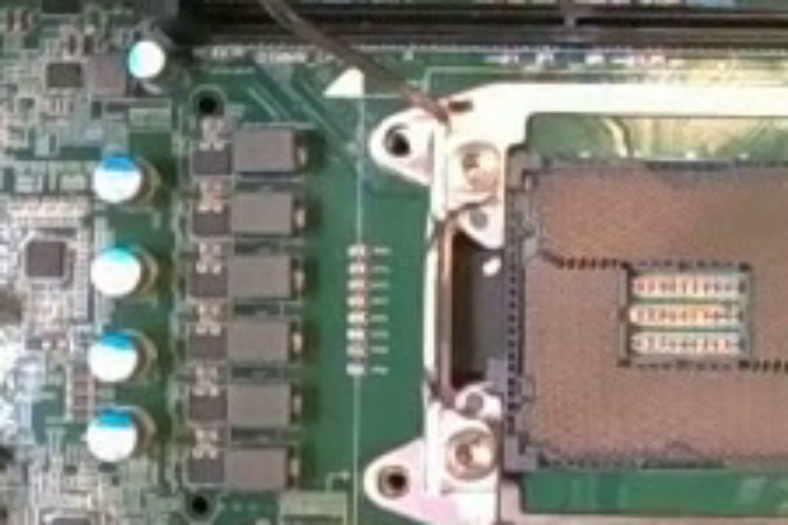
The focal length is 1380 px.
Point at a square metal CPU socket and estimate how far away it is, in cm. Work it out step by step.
Location: (681, 292)
Opposite edges: (686, 162), (686, 467)
Apparent span = 467 − 162 = 305 px
Actual span ≈ 5.0 cm
Depth = focal length × actual span / apparent span = 1380 × 5.0 / 305 = 22.6 cm
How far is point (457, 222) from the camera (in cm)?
22.9
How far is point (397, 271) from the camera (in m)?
0.230
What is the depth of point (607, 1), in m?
0.229
